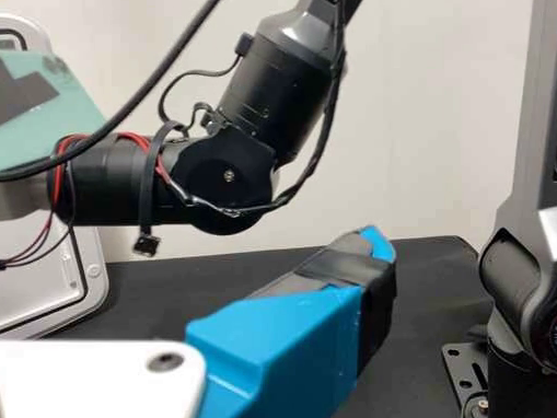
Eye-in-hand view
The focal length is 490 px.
> which is nearer, the surface at (60,48) or the surface at (409,322)
The surface at (409,322)
> How much distance separates the camera from the surface at (413,41)?
65.3 cm
> distance camera the surface at (127,262)
78.4 cm
